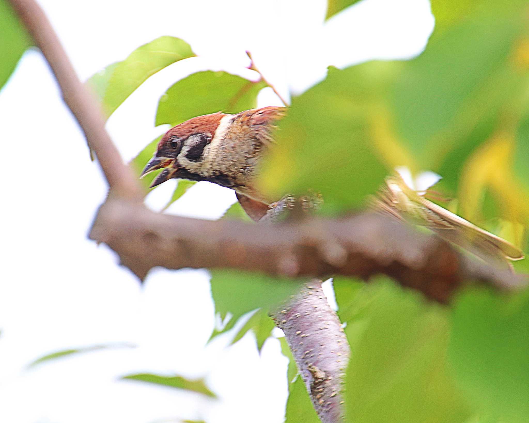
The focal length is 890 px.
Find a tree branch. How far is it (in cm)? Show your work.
Location: (293, 249)
Edge pixels: (93, 230), (524, 278)
Size in the image = sqrt((524 - 93)**2 + (278 - 230)**2) = 434 px
Actual size ~ 13.5 cm
Distance = focal length * actual size / size in the image = 890 * 13.5 / 434 = 27.7 cm
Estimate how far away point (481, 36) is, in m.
0.29
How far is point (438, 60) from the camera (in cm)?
28.8
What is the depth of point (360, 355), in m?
0.34
